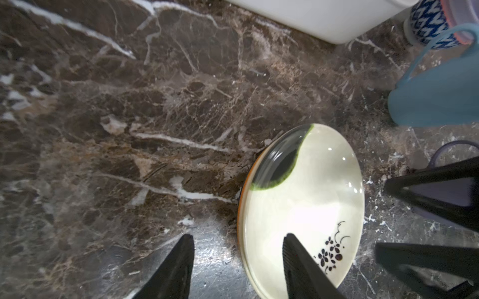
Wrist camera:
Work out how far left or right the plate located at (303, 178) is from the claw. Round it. My estimate is 7 centimetres right.
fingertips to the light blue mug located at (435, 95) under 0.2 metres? No
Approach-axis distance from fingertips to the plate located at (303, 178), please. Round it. 8 centimetres along the approach axis.
